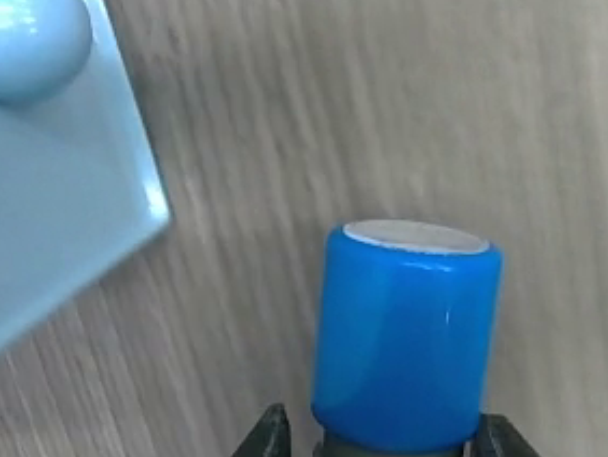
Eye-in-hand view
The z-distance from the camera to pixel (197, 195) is 160 mm.
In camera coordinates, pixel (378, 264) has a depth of 121 mm.
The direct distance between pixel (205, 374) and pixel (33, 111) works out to 63 mm.
